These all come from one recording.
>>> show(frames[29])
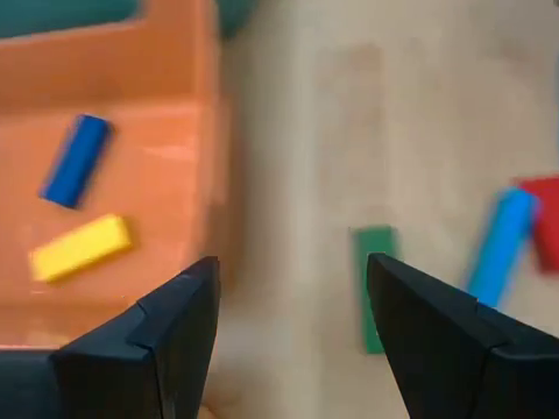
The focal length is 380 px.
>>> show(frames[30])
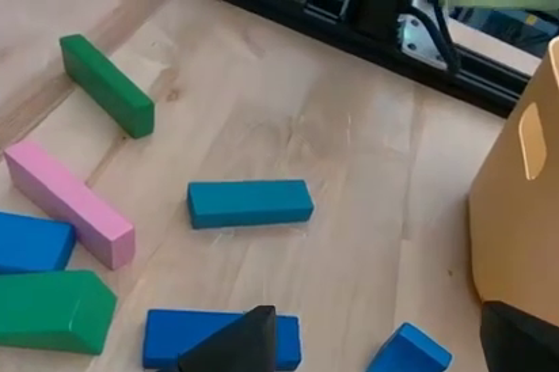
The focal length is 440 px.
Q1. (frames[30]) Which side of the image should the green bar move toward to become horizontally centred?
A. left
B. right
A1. B. right

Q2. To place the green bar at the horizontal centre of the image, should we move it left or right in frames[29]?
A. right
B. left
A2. B. left

